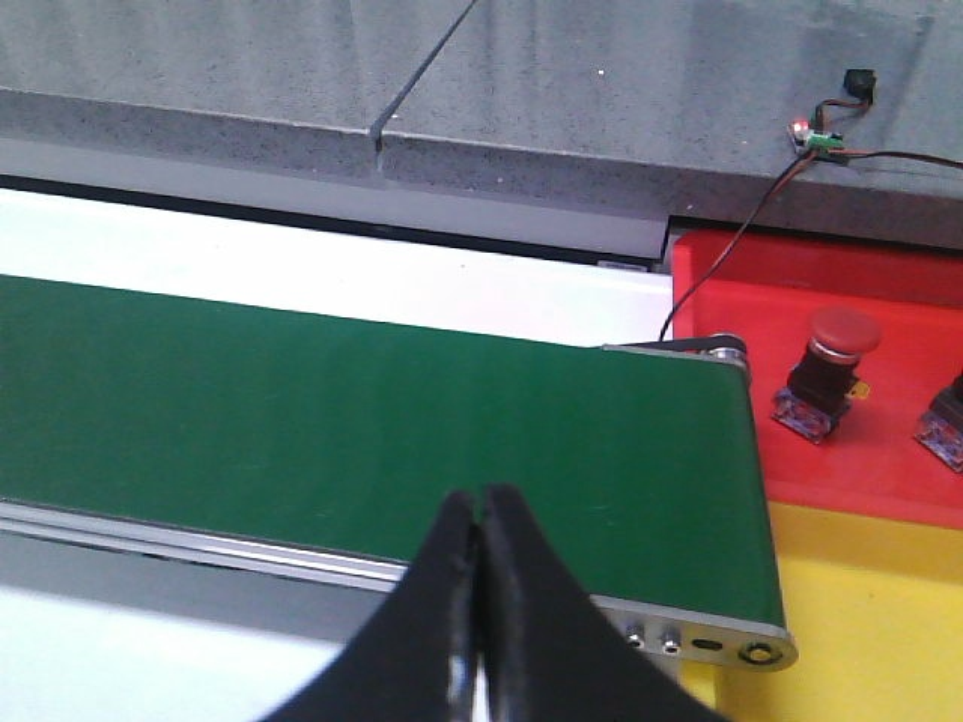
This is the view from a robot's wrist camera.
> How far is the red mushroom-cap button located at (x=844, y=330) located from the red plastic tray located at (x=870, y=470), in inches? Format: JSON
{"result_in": 3.5}
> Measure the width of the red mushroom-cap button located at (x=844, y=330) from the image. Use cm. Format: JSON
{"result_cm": 3.6}
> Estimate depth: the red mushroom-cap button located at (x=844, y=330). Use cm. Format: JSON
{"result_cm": 40.6}
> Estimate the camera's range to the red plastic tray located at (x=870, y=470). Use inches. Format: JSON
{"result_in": 16.9}
